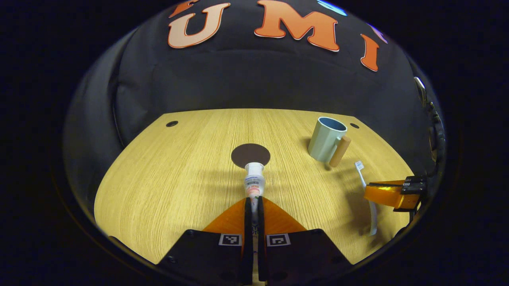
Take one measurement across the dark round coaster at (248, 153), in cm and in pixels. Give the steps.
Real span ≈ 9.8 cm
Opposite edges: (231, 157), (269, 152)
Span in the image = √((269 - 231)² + (157 - 152)²) = 38 px
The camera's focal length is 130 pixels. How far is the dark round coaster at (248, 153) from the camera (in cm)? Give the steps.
Distance from the camera = focal length × real span / span in the image = 130 × 9.8 / 38 = 33.5 cm
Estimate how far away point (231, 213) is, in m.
0.103
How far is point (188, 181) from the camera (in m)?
0.232
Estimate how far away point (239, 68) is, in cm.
43.7
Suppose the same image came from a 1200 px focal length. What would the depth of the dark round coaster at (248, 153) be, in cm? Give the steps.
Distance from the camera = focal length × real span / span in the image = 1200 × 9.8 / 38 = 309.5 cm
